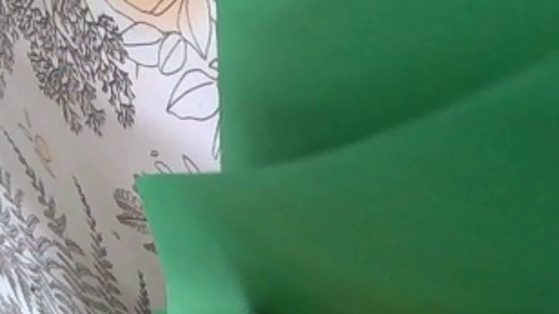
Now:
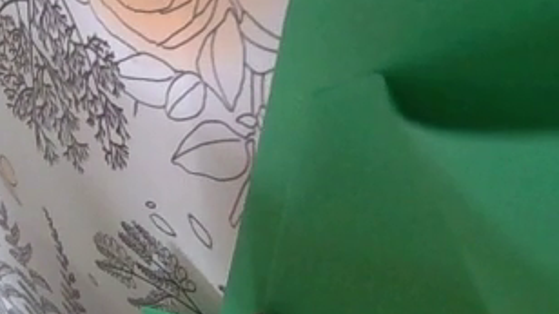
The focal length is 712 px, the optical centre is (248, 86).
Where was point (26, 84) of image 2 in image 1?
[53, 66]
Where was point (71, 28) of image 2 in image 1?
[85, 10]
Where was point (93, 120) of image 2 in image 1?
[106, 87]
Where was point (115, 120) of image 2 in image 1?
[122, 84]
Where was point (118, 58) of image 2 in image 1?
[121, 30]
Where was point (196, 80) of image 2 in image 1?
[178, 38]
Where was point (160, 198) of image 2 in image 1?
[161, 146]
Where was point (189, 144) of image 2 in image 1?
[178, 93]
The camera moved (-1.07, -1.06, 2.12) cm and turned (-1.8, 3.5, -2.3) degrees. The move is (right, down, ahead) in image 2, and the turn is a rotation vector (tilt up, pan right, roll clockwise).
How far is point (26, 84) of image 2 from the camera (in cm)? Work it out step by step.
Same point in image 1: (53, 66)
Lens distortion: small
Corrected for the turn = (53, 66) rotated by (1.8, -3.5, 2.3) degrees = (6, 34)
Disparity in y = 34 − 84 = -50 px
Pixels from centre = 34 − 86 = -52 px
Depth = (focal length × move down − pixels from centre × move ahead) / disparity = (712 × (-1.06) − (-52) × 2.12) / (-50) = (-754.72 − (-110.24)) / (-50) = -644.48 / (-50) = 12.9 cm
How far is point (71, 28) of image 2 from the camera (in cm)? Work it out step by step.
Same point in image 1: (85, 10)
Lens distortion: small
Corrected for the turn = (85, 10) rotated by (1.8, -3.5, 2.3) degrees = (41, -22)
Disparity in y = -22 − 28 = -50 px
Pixels from centre = -22 − 86 = -108 px
Depth = (focal length × move down − pixels from centre × move ahead) / disparity = (712 × (-1.06) − (-108) × 2.12) / (-50) = (-754.72 − (-228.96)) / (-50) = -525.76 / (-50) = 10.5 cm
